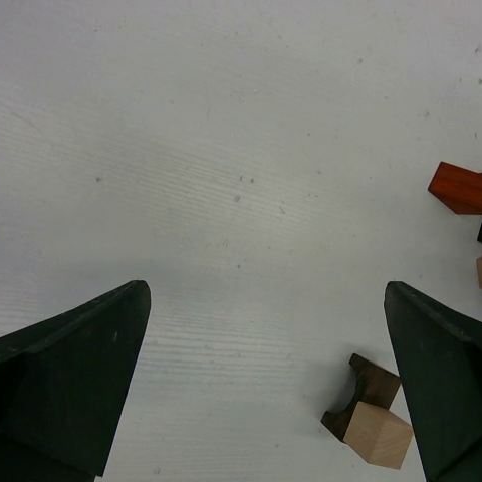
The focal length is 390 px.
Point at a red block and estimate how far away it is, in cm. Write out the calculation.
Location: (469, 191)
Edge pixels: (463, 213), (475, 172)
Span in the image = √((475 − 463)² + (213 − 172)²) = 43 px
Real span ≈ 3.5 cm
Depth = focal length × real span ÷ span in the image = 390 × 3.5 ÷ 43 = 31.7 cm
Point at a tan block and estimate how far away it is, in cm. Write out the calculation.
Location: (377, 434)
Edge pixels: (348, 424), (406, 447)
Span in the image = √((406 − 348)² + (447 − 424)²) = 62 px
Real span ≈ 4.1 cm
Depth = focal length × real span ÷ span in the image = 390 × 4.1 ÷ 62 = 25.8 cm
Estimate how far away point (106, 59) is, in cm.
22.6
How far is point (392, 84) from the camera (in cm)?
31.0
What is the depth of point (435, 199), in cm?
33.8
